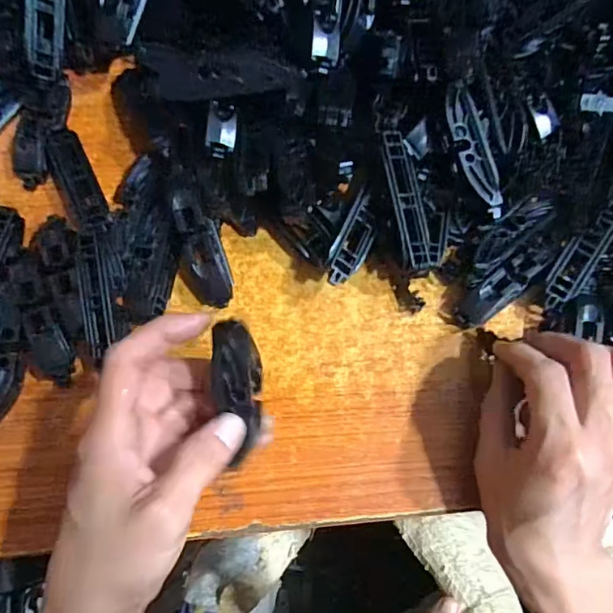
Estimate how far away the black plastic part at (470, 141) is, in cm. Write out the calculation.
Edge pixels: (456, 83), (497, 216)
Actual size ~ 7.8 cm
Apparent size = sqrt((497 - 456)**2 + (216 - 83)**2) = 139 px
Focal length ~ 510 px
Depth = focal length * actual size / apparent size = 510 * 7.8 / 139 = 28.6 cm
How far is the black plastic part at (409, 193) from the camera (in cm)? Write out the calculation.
Edge pixels: (395, 130), (425, 273)
Actual size ~ 8.1 cm
Apparent size = sqrt((425 - 395)**2 + (273 - 130)**2) = 146 px
Depth = focal length * actual size / apparent size = 510 * 8.1 / 146 = 28.3 cm
